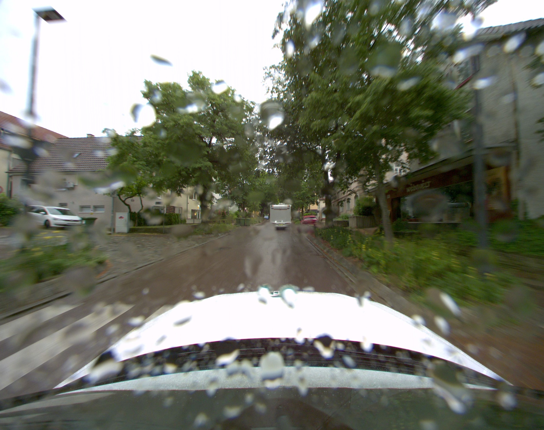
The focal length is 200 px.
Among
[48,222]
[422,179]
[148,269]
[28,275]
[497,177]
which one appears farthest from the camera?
[48,222]

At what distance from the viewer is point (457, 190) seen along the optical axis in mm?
14927

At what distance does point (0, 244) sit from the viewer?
8.47 m

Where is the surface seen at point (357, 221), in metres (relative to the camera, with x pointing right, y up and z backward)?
(7.76, -0.69, -19.22)

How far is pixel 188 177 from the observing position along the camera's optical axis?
15.7 meters

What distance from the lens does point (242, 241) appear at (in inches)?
471

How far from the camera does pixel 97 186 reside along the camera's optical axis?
15272 mm

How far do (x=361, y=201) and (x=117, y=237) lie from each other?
64.7 feet

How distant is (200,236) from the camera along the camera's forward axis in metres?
14.2

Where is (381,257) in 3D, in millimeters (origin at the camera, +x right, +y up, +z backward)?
(2476, -996, -4749)

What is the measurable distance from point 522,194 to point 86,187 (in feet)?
92.5

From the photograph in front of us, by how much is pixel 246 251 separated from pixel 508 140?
35.7 feet

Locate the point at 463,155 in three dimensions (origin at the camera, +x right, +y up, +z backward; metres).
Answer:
(7.50, 2.30, -8.13)

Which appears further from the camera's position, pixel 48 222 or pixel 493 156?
pixel 48 222

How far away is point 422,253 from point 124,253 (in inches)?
399

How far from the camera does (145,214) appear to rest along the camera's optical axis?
19.8 meters

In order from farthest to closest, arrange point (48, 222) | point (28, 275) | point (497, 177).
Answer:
point (48, 222)
point (497, 177)
point (28, 275)

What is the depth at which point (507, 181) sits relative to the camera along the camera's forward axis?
751 cm

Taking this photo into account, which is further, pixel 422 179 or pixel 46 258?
pixel 422 179

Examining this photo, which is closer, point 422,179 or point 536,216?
point 536,216

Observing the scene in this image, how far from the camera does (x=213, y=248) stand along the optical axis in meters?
9.43

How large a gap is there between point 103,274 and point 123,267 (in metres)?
0.74

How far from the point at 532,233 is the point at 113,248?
15362 mm
